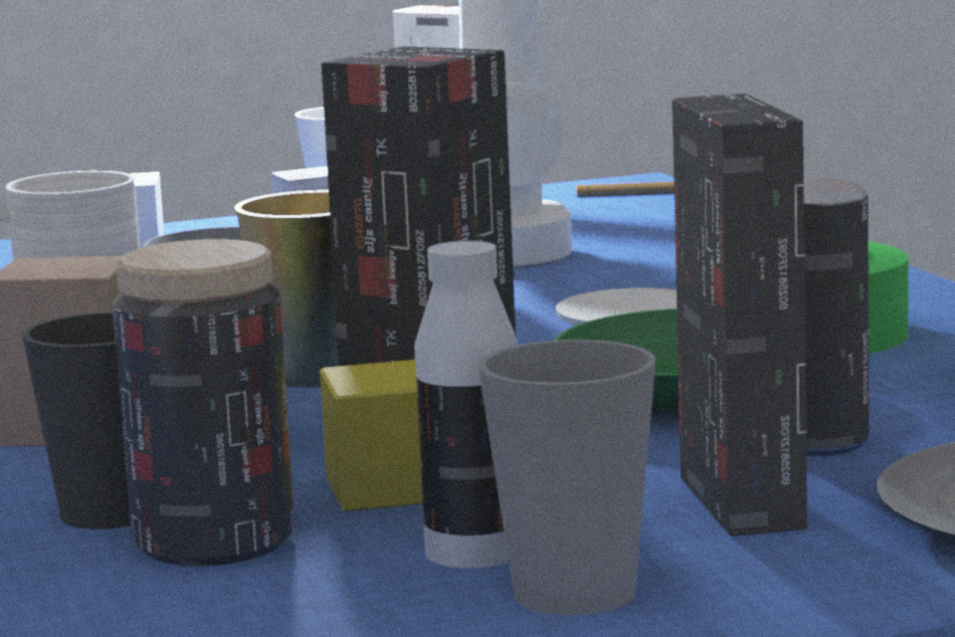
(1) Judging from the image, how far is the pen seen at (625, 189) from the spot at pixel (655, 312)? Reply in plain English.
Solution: About 0.54m apart.
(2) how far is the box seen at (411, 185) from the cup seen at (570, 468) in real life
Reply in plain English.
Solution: roughly 0.29m
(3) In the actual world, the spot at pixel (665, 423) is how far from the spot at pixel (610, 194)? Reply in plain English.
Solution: About 0.67m apart.
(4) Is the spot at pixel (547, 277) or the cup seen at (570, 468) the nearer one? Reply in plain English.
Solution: Pretty sure it's the cup seen at (570, 468).
